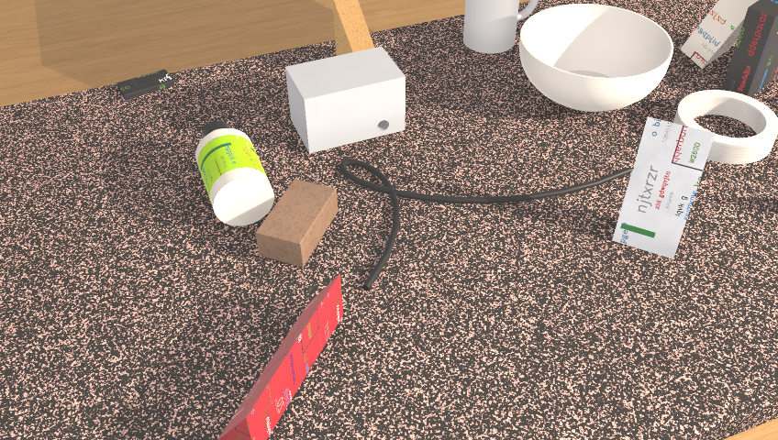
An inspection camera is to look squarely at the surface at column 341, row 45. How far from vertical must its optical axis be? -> about 90°
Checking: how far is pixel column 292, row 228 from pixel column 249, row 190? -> about 6 centimetres
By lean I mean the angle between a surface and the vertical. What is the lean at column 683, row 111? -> about 89°
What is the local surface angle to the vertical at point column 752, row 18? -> about 0°
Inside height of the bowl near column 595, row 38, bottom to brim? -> about 7 centimetres
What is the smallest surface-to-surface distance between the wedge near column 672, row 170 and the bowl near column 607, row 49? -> about 13 centimetres
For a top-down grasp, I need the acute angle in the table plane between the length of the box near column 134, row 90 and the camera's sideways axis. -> about 31°
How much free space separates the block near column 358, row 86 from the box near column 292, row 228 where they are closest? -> about 8 centimetres
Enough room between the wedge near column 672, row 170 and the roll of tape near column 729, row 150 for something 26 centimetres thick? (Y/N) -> N
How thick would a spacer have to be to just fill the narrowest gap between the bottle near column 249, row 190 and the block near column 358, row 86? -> about 6 centimetres
